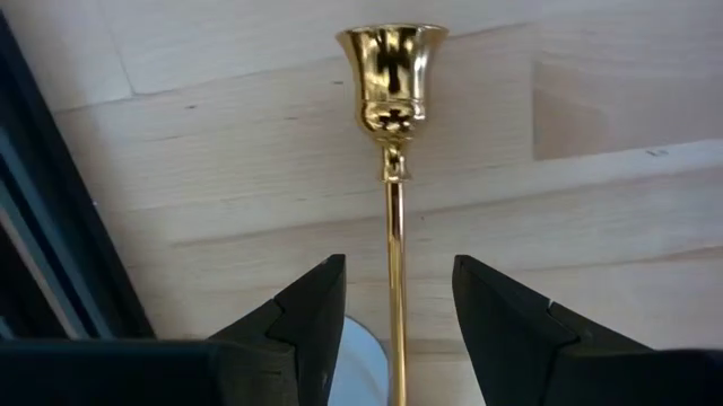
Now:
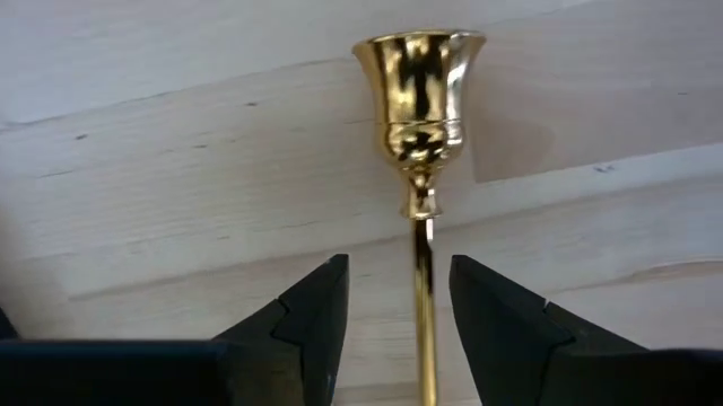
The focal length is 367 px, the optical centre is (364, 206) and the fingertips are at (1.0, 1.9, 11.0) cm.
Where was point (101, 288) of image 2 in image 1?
[196, 237]
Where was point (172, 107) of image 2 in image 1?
[270, 83]
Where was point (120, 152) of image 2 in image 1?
[223, 121]
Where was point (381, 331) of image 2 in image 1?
[438, 290]
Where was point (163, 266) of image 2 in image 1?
[249, 222]
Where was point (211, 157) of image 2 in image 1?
[301, 128]
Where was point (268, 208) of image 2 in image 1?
[341, 175]
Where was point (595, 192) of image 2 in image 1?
[646, 174]
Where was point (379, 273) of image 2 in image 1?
[436, 238]
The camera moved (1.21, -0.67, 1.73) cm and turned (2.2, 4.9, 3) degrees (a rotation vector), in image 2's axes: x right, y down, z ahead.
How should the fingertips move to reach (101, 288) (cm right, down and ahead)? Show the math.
Match in image 1: (196, 237)
Lens distortion: small
Corrected for the turn = (196, 237) rotated by (-2.2, -4.9, -3) degrees = (158, 263)
Shift in x = 158 - 101 = 57 px
Pixels from centre = 158 - 364 = -206 px
Depth = (focal length × move right - pixels from centre × move ahead) / shift = (367 × 1.21 - (-206) × 1.73) / 57 = (444.07 - (-356.38)) / 57 = 800.45 / 57 = 14.0 cm
Right of the camera ≈ -10.2 cm
Down from the camera ≈ 3.1 cm
Offset = (right, down, depth) - fingertips = (-10.2, 3.1, 14.0) - (1.0, 1.9, 11.0) = (-11.2, 1.2, 3.0) cm
If I closed now, would that point be between the fingertips? no
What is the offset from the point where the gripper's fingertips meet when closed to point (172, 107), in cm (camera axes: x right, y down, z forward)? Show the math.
Match in image 1: (270, 83)
Lens distortion: small
Corrected for the turn = (270, 83) rotated by (-2.2, -4.9, -3) degrees = (231, 101)
Shift in x = 231 - 172 = 59 px
Pixels from centre = 231 - 364 = -133 px
Depth = (focal length × move right - pixels from centre × move ahead) / shift = (367 × 1.21 - (-133) × 1.73) / 59 = (444.07 - (-230.09)) / 59 = 674.16 / 59 = 11.4 cm
Right of the camera = (x - centre x) × depth / focal length = (172 - 364) × 11.4 / 367 = -6.0 cm
Down from the camera = (y - centre y) × depth / focal length = (107 - 206) × 11.4 / 367 = -3.1 cm
Offset = (right, down, depth) - fingertips = (-6.0, -3.1, 11.4) - (1.0, 1.9, 11.0) = (-7.0, -5.0, 0.4) cm
If I closed now, would that point be between the fingertips? no
